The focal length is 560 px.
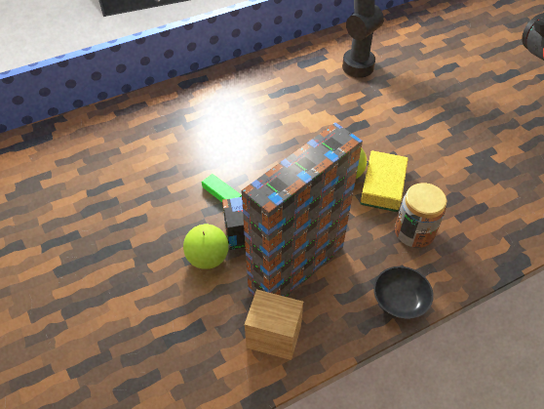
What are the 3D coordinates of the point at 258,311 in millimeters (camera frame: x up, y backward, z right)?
(-164, -850, -20)

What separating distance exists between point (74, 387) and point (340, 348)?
1.396ft

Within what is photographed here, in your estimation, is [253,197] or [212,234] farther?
[212,234]

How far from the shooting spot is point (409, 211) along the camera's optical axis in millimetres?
964

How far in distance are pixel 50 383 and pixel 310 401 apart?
84.9cm

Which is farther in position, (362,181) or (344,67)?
(344,67)

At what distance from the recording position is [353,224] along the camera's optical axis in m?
1.057

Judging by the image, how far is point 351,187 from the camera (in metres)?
0.878

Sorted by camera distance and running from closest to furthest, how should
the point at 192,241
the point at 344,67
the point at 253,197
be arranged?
the point at 253,197 < the point at 192,241 < the point at 344,67

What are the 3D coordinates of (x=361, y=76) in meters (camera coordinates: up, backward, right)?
(0.301, -1.313, 0.210)

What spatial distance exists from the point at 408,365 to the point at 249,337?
88.5 cm

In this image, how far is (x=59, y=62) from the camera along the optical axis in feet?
3.794

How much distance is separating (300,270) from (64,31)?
2129 millimetres

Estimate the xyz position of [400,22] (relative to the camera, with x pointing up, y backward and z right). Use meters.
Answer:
(0.473, -1.455, 0.334)

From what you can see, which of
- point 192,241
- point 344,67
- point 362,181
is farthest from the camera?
point 344,67

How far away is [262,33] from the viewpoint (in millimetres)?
1354

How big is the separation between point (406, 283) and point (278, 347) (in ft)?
0.863

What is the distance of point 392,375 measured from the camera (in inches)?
62.20

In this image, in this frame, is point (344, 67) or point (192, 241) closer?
point (192, 241)

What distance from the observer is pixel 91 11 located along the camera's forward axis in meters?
2.678

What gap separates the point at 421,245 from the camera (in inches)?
39.88

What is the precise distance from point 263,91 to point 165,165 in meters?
0.305

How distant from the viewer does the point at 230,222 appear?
3.195 feet
